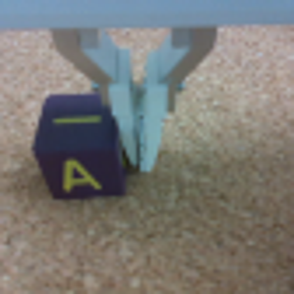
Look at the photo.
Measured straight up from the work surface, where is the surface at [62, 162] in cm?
2.8 cm

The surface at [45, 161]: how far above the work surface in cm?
2.9 cm

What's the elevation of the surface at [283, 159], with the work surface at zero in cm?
0.0 cm

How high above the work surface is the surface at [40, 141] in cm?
3.5 cm

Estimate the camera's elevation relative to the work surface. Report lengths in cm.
14.6 cm

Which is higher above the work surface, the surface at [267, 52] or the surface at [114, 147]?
The surface at [114, 147]

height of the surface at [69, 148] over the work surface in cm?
3.5 cm

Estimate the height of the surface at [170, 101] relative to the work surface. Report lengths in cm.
4.2 cm

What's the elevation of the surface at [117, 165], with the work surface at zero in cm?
2.2 cm

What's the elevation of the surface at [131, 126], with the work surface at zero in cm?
2.8 cm

